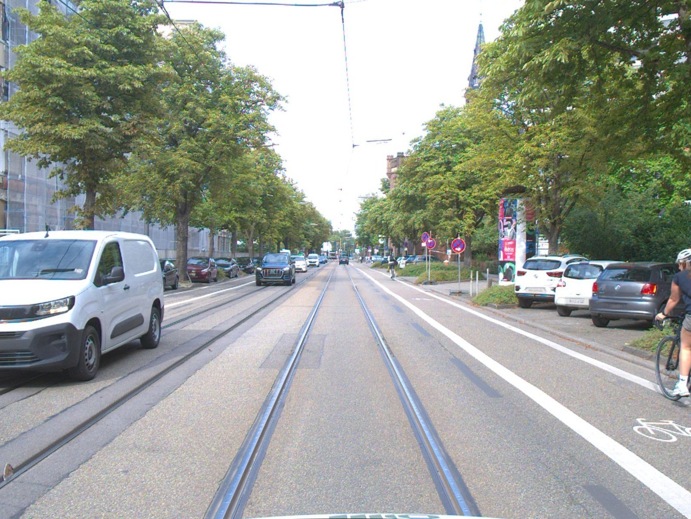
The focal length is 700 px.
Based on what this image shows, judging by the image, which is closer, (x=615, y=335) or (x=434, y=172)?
(x=615, y=335)

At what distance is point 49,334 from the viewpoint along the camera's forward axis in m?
8.37

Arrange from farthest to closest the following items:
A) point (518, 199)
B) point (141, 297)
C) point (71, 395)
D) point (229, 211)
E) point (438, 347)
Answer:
point (229, 211)
point (518, 199)
point (438, 347)
point (141, 297)
point (71, 395)

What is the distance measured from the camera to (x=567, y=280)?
1881 cm

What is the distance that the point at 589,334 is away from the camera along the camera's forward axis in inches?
569

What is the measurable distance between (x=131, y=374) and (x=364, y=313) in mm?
10423

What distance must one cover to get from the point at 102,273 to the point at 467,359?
553 centimetres

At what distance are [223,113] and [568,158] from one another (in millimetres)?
18686

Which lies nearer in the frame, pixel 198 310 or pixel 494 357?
pixel 494 357

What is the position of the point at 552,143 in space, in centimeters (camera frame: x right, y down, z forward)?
(695, -370, 2334)

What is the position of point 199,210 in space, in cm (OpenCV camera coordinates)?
(-961, -309, 4593)

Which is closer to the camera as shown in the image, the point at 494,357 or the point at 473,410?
the point at 473,410

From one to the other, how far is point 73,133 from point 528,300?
48.9ft

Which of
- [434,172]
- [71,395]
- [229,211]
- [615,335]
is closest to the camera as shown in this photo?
[71,395]

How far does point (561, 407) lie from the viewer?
23.9ft

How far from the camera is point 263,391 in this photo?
7859mm

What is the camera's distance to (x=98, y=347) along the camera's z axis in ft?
28.4

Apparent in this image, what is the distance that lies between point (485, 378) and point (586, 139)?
662 inches

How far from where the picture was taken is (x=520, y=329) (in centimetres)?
1554

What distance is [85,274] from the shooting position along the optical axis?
10.6 metres

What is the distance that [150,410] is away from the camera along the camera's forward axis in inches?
269

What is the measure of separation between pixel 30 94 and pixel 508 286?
1737cm

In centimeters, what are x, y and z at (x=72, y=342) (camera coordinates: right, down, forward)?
(-330, 95, 845)
